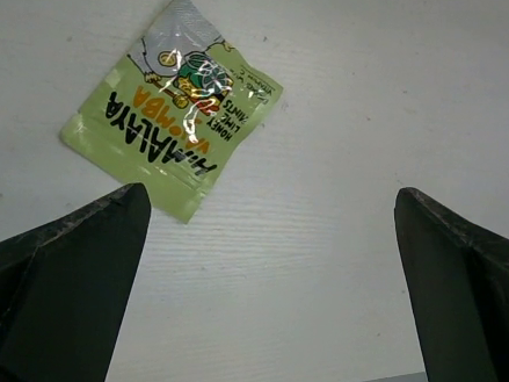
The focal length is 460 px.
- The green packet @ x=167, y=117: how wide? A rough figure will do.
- About 0.11 metres
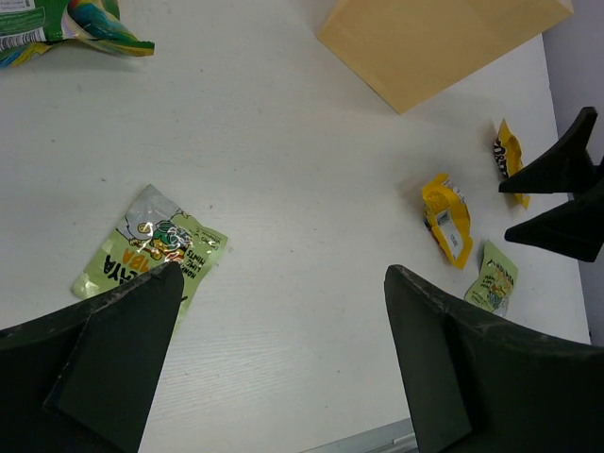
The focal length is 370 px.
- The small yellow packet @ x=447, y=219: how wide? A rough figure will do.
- About 0.05 metres
